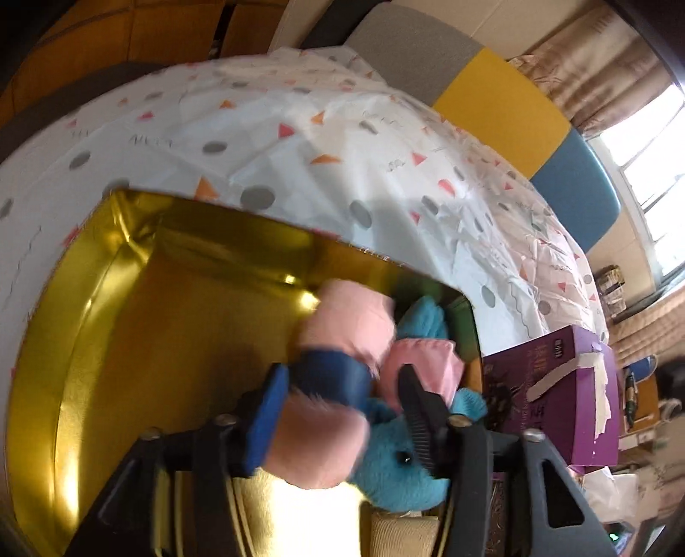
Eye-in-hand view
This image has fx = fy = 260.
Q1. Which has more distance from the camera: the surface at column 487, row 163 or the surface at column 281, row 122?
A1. The surface at column 487, row 163.

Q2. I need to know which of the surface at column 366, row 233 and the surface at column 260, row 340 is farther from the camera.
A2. The surface at column 366, row 233.

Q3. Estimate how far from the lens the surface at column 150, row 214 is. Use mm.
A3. 142 mm.

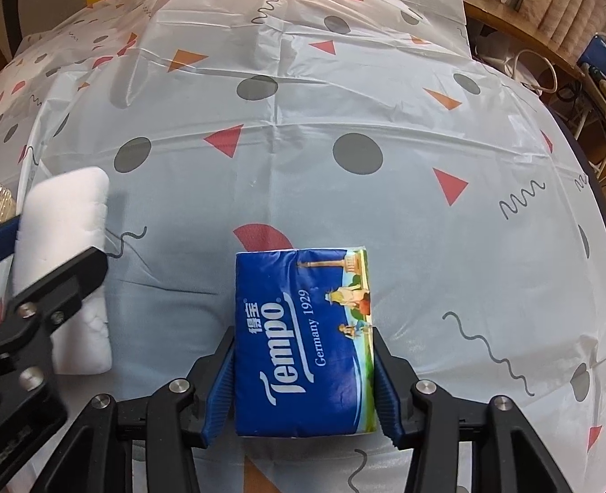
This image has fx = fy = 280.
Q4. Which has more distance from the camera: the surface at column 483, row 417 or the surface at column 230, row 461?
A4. The surface at column 230, row 461.

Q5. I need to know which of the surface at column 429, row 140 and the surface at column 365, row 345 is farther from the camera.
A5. The surface at column 429, row 140.

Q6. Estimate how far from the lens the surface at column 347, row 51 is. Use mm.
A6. 204 mm.

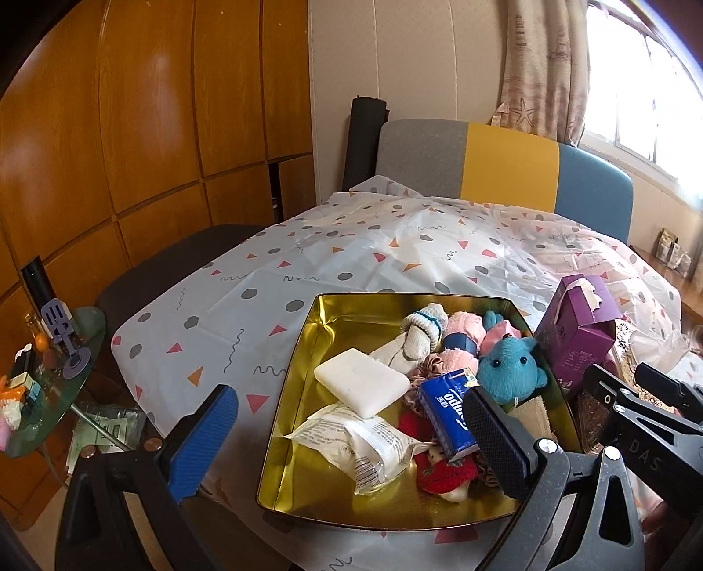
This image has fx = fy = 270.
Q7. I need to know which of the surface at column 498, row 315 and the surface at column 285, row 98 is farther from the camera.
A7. The surface at column 285, row 98.

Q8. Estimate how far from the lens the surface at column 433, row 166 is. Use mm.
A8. 916 mm.

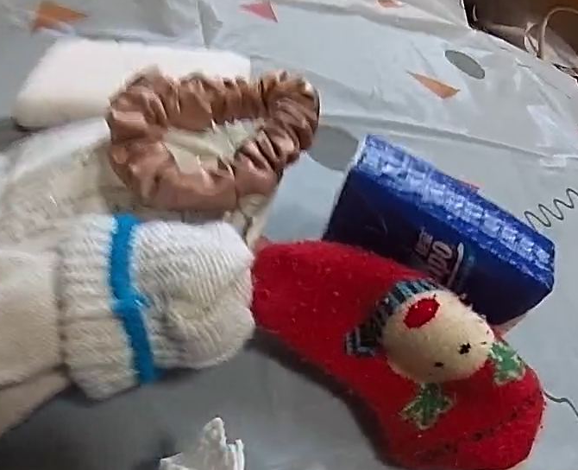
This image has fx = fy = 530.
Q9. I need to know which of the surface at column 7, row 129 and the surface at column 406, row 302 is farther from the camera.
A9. The surface at column 7, row 129.

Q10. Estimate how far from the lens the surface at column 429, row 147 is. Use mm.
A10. 268 mm.

